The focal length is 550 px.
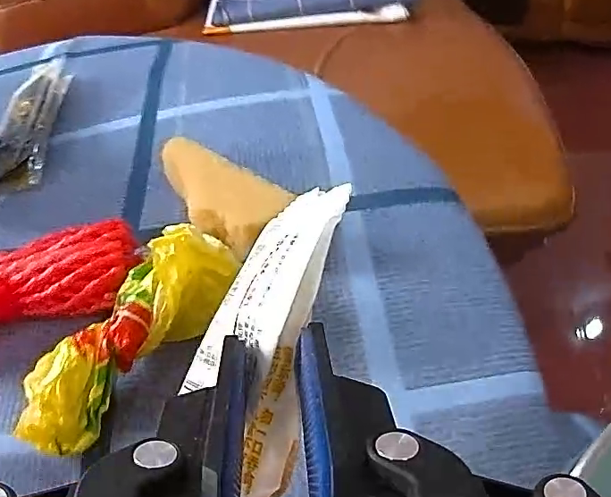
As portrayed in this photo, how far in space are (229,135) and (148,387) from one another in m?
0.159

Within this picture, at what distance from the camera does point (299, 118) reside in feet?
1.017

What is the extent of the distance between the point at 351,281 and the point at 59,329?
0.413ft

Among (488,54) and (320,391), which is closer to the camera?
(320,391)

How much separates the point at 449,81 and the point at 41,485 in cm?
77.6

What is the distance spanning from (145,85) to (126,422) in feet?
0.797

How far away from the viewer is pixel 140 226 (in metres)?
0.262

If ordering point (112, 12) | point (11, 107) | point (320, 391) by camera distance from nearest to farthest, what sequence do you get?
1. point (320, 391)
2. point (11, 107)
3. point (112, 12)

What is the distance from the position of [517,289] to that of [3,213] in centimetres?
96.4

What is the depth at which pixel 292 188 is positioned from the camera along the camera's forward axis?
267 mm

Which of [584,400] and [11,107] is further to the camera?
[584,400]

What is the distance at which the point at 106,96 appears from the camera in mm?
349

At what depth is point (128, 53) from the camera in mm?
386

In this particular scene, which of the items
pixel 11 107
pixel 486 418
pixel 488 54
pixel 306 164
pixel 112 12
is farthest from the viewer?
pixel 112 12

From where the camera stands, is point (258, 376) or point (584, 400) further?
point (584, 400)

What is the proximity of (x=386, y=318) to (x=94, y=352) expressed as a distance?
0.357 ft

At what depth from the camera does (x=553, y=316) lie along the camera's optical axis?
98.5 cm

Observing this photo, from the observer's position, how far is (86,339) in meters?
0.189

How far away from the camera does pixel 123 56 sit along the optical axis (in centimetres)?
38.2

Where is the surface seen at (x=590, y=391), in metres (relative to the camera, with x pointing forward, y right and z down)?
(0.860, 0.504, 0.256)

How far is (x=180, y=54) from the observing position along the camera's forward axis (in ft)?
1.233

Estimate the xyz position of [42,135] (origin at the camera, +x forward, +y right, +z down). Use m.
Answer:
(0.314, -0.165, -0.070)

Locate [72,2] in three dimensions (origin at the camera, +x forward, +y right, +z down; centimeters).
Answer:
(91.8, -44.3, -47.0)
